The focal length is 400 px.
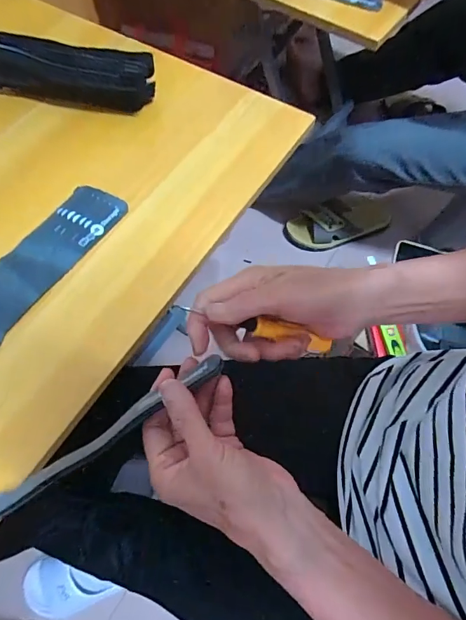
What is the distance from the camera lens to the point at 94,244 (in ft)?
1.307

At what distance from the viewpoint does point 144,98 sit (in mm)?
490

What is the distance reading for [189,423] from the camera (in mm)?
249

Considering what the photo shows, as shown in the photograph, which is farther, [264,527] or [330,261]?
[330,261]

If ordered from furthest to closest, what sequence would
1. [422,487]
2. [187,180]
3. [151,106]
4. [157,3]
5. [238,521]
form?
[157,3] → [151,106] → [187,180] → [422,487] → [238,521]

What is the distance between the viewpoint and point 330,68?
1158 millimetres

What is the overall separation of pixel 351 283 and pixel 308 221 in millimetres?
762

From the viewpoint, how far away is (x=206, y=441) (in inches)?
9.65

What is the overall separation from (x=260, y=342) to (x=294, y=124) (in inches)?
12.83

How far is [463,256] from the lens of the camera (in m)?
0.312

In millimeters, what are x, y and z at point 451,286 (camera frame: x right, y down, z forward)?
(158, -17, 295)

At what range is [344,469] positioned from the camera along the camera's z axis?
38.5cm

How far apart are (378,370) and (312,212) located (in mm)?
618

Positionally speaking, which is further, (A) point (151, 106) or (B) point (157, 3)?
(B) point (157, 3)

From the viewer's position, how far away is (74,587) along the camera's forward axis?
649mm

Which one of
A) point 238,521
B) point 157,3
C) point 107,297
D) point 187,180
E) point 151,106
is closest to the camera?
point 238,521

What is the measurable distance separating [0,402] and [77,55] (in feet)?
1.278

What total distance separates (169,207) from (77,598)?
656 millimetres

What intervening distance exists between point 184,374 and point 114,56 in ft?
1.290

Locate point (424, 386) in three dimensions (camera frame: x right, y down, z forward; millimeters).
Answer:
(170, 68, 360)

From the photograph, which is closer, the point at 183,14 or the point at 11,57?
the point at 11,57

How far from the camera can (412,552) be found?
0.302m

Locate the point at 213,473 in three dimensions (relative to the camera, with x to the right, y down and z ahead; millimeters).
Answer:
(-11, 96, 234)
